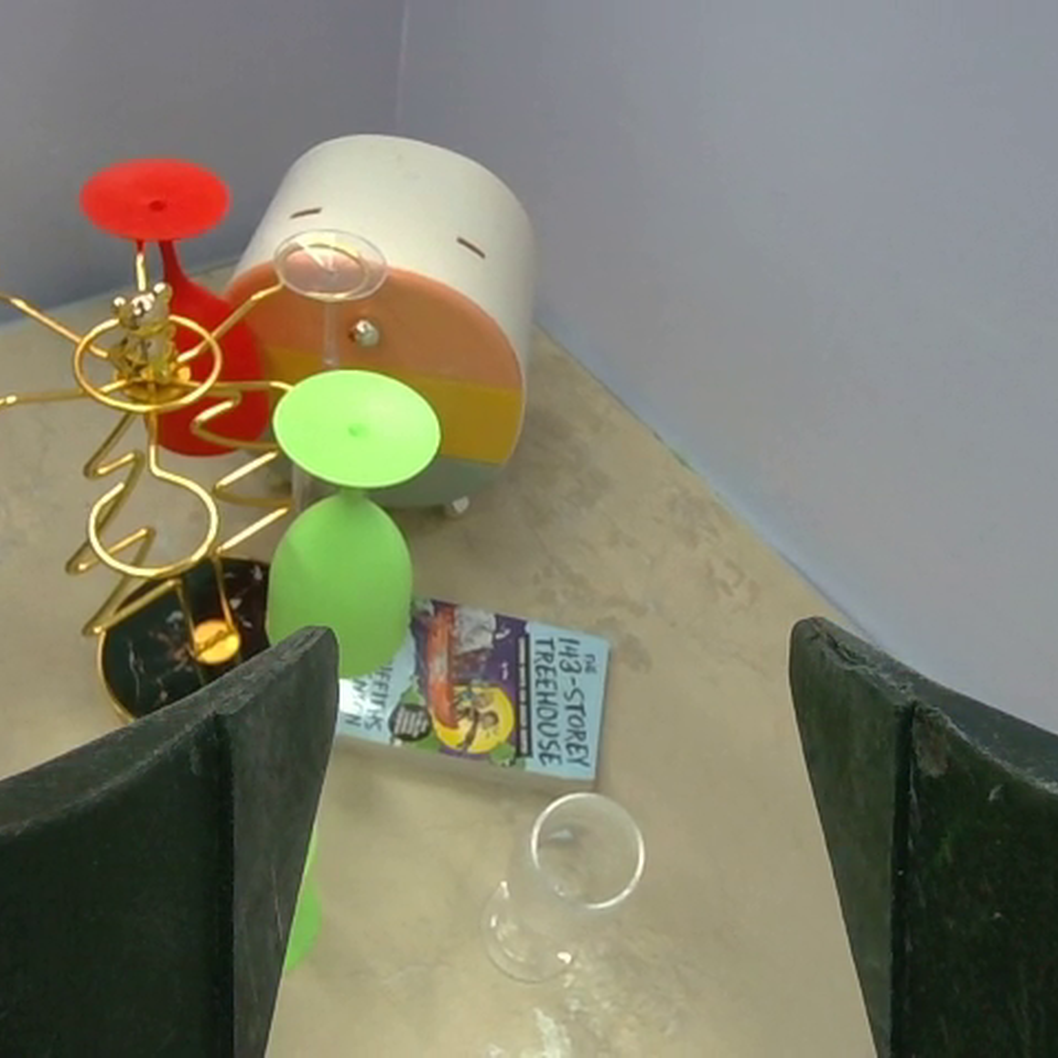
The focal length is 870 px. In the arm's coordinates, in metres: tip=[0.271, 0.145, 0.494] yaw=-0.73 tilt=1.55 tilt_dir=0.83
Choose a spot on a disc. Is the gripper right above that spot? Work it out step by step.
Disc: at (362, 430)
Spot straight below the gripper: (405, 1037)
Gap right in the image ≈ -0.059 m
Gap up in the image ≈ 0.209 m
Image right, in the arm's axes = (cos(yaw), sin(yaw)) = (cos(-0.73), sin(-0.73)) = (0.745, -0.667)
Image up, in the arm's axes = (-sin(yaw), cos(yaw)) = (0.667, 0.745)
Move = gap right × image right + gap up × image up = -0.059 × (0.745, -0.667) + 0.209 × (0.667, 0.745) = (0.095, 0.195) m
Target = tip + move = (0.271, 0.145) + (0.095, 0.195) = (0.366, 0.340) m
Distance to move = √(0.095² + 0.195²) = 0.217 m
Lined up (within 0.02 m)? 0.217 ≥ 0.02, so no
